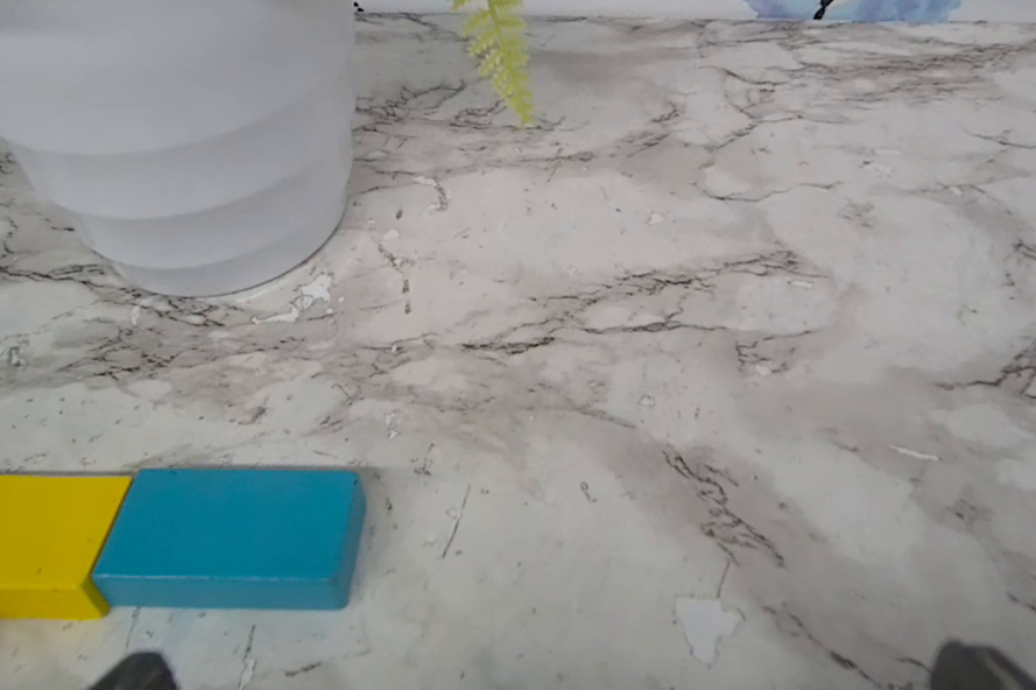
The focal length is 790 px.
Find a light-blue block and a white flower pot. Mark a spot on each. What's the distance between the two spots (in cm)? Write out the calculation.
Light-blue block: at (226, 537), depth ≈ 19.5 cm
White flower pot: at (164, 91), depth ≈ 21.0 cm
Difference in the image plane ≈ 10.9 cm
Depth difference = 21.0 − 19.5 = 1.5 cm
Straight-line distance = √(difference in the image plane² + depth difference²) = √(10.9² + 1.5²) = 11.0 cm
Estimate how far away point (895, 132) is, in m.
0.35
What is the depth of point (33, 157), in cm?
22.9
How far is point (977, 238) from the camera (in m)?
0.30
